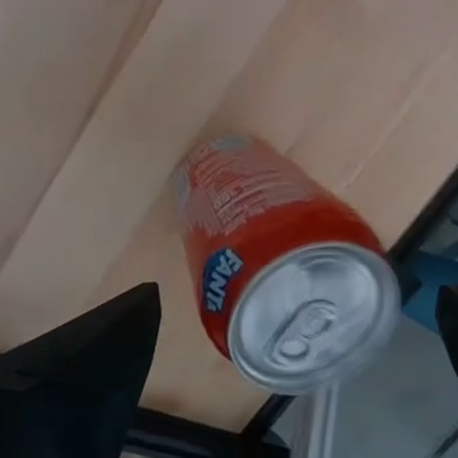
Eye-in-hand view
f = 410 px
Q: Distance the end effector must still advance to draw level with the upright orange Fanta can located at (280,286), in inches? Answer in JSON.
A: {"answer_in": 0.4}
